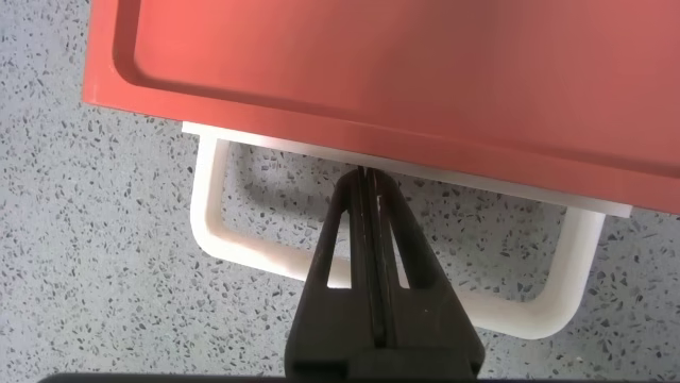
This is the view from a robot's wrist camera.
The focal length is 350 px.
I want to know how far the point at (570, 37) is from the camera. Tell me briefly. Maybe 8.4 cm.
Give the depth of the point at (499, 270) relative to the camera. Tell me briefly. About 16.1 cm from the camera.
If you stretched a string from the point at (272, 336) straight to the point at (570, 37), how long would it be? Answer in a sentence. I'd say 18.0 cm.
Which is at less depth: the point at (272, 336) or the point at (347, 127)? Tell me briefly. The point at (347, 127).
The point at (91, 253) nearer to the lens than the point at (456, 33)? No
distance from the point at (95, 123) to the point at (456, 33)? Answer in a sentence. That's roughly 20.5 cm.
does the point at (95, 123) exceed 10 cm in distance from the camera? Yes
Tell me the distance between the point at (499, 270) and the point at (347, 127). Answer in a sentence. My estimate is 11.4 cm.
